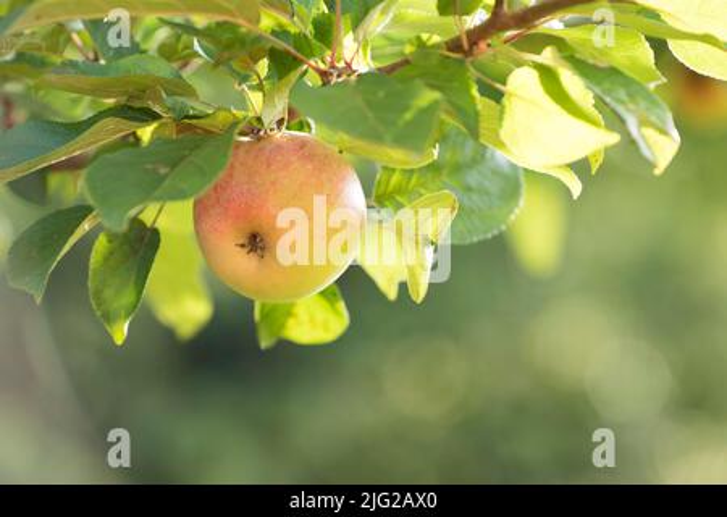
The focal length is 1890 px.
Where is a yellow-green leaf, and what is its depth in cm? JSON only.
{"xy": [550, 120], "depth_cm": 76.2}
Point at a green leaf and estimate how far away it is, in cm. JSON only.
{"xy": [118, 78], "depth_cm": 79.2}
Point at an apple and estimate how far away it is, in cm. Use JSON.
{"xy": [281, 217], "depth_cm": 79.6}
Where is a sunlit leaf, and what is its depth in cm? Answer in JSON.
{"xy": [155, 173], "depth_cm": 73.6}
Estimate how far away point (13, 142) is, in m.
0.80
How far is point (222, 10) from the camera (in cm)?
78.8
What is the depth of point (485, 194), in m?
0.94
